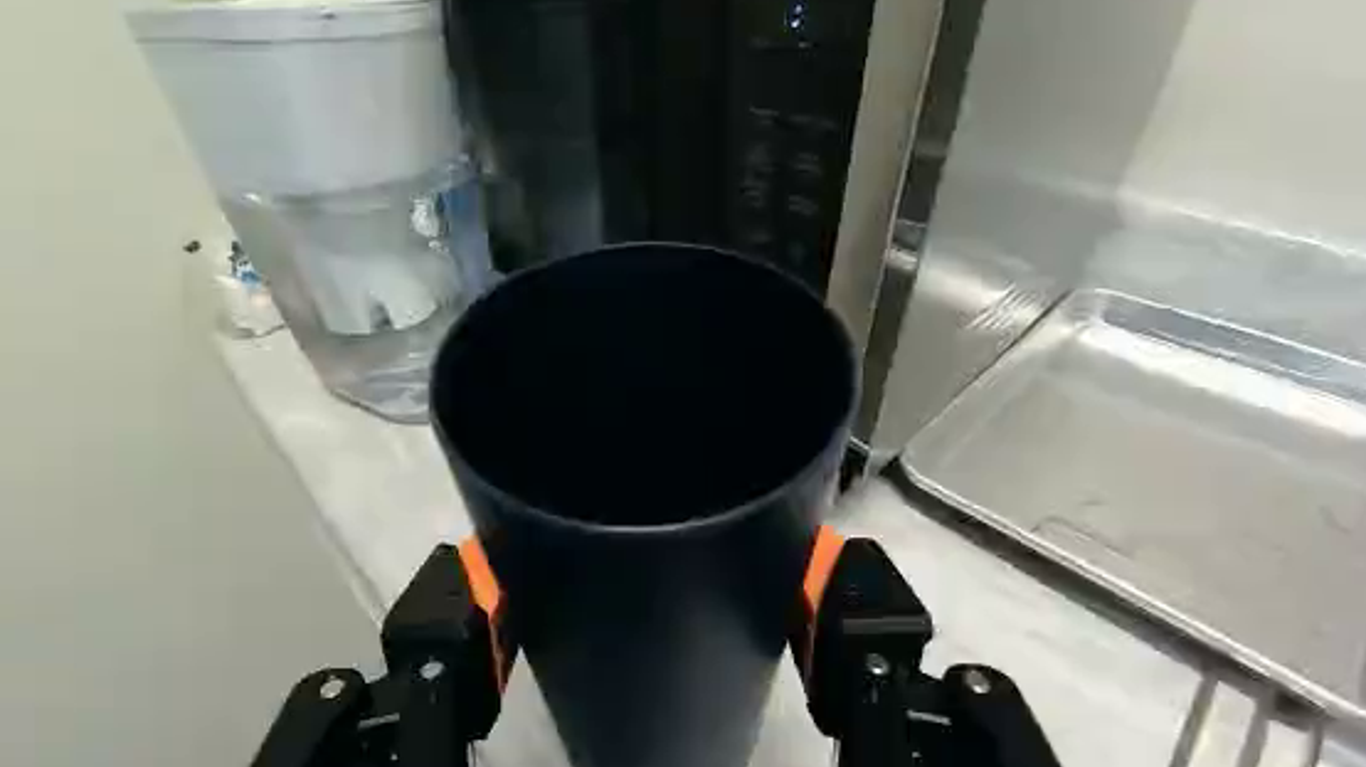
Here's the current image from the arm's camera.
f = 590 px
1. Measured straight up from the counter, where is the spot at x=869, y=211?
188 mm.
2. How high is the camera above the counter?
279 mm.
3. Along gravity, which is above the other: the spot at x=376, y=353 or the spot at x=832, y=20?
The spot at x=832, y=20.
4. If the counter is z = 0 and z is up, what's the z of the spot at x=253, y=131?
205 mm.
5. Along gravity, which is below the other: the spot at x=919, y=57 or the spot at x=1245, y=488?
The spot at x=1245, y=488.
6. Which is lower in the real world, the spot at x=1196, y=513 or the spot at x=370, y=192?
The spot at x=1196, y=513.
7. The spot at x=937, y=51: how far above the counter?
240 mm.
